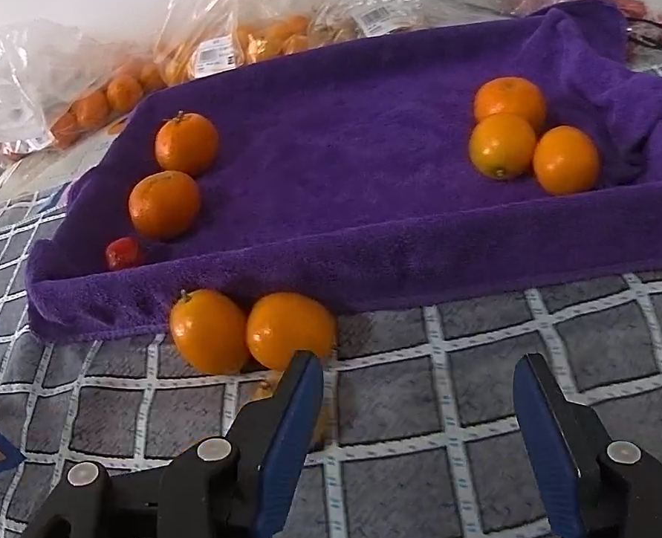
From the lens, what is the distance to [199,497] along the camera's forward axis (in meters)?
0.068

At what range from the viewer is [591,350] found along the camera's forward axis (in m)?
0.145

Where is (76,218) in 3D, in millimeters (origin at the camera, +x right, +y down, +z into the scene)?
(-152, -27, 241)

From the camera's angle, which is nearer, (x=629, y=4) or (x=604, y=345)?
(x=604, y=345)

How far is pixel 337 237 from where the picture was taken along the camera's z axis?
16.9 centimetres

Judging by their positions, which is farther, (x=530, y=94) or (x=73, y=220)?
(x=73, y=220)

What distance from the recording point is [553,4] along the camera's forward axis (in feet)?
0.981

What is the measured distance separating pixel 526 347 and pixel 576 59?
0.636 feet

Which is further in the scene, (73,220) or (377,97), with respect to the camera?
(377,97)

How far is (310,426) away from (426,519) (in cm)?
5.8

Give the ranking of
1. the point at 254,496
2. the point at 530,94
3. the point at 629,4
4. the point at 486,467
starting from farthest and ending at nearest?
the point at 629,4
the point at 530,94
the point at 486,467
the point at 254,496

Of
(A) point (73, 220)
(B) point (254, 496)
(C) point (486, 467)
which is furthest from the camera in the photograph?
(A) point (73, 220)

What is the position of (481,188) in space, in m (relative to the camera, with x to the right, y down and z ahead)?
(0.073, -0.040, 0.213)

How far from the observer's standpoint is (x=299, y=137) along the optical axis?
0.288 metres

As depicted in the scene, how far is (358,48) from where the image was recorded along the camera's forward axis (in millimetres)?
306

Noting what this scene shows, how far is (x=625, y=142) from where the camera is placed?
0.609 feet

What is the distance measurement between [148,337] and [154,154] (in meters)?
0.156

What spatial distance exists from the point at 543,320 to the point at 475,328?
2.7 centimetres

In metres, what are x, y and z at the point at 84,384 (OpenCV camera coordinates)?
(-0.123, 0.056, 0.197)

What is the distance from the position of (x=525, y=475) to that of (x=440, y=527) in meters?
0.032

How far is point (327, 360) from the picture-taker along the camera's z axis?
0.180 meters

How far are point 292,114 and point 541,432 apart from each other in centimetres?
28.0

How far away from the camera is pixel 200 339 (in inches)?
6.68
